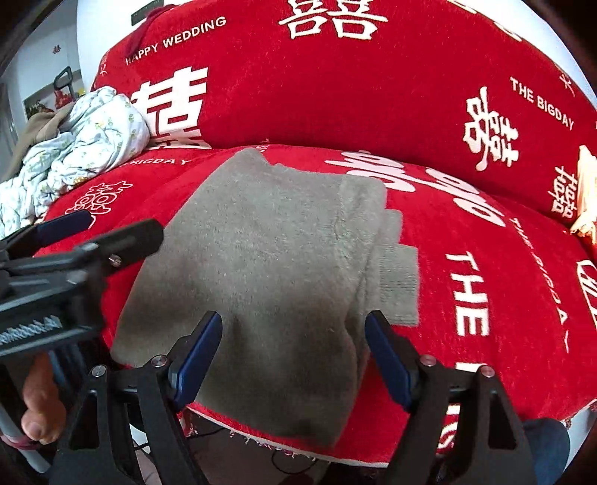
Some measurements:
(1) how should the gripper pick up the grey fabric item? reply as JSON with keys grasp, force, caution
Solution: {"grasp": "pinch a raised fold from above", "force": "light but firm", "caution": "don't catch the red cover underneath"}
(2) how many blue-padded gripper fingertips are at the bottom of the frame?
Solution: two fingertips
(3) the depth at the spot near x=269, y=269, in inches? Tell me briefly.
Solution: Around 6.2in.
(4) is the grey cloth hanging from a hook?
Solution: No, it's lying on the red seat cover.
